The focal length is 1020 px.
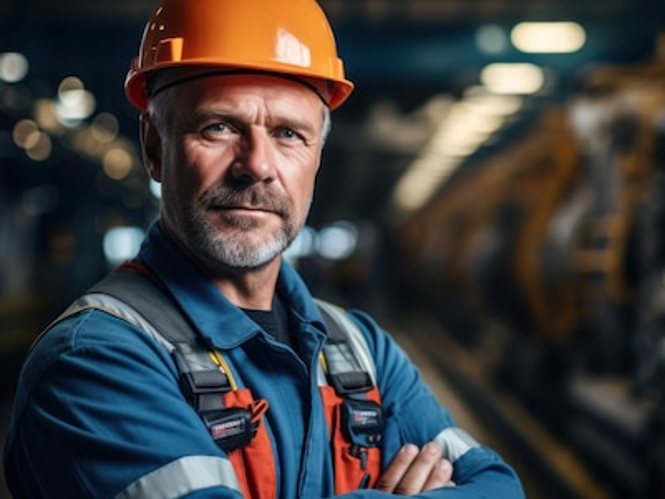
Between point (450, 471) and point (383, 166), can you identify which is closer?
point (450, 471)

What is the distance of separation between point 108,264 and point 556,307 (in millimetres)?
19023

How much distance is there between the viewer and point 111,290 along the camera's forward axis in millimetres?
1826

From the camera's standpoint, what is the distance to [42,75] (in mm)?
10721

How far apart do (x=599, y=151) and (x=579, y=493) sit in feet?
9.60

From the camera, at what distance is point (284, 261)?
214 cm

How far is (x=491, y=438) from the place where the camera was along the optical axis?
9.89 metres

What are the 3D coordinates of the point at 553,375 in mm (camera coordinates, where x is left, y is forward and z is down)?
(-2230, 10225, 1276)

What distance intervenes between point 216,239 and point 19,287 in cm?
1860

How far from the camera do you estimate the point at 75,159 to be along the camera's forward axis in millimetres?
17526

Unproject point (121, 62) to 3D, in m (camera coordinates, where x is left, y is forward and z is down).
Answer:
(2.14, 10.54, -1.91)

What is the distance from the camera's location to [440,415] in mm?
2216

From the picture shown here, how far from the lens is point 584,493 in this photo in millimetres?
6804

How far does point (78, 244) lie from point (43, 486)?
22.9m

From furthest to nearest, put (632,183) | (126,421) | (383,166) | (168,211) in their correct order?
(383,166) → (632,183) → (168,211) → (126,421)

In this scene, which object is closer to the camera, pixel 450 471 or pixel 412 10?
pixel 450 471

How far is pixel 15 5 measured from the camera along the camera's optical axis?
31.9 feet

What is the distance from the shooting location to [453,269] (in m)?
18.5

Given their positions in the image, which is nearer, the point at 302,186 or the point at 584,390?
the point at 302,186

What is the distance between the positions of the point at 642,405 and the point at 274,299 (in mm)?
5023

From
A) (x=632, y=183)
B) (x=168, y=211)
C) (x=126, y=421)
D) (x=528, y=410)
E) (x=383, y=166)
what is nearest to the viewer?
(x=126, y=421)

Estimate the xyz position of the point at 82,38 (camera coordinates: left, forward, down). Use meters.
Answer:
(2.56, 10.61, -2.16)

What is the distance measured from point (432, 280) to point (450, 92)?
9.73 meters
